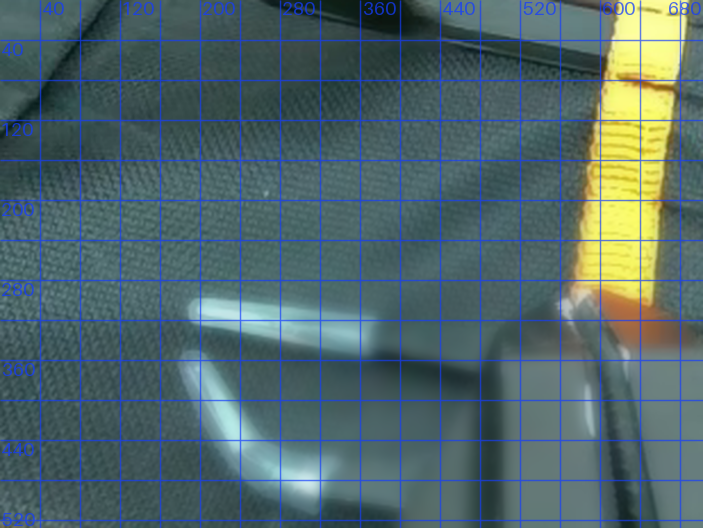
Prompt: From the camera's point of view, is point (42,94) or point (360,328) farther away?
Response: Point (42,94)

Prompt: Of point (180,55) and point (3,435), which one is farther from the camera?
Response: Point (180,55)

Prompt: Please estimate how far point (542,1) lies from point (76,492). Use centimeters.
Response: 9.9 cm

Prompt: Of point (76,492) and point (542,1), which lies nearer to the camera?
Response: Point (76,492)

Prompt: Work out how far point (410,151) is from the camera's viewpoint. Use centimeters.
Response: 12.7 cm

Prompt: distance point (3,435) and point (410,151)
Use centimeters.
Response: 6.2 cm

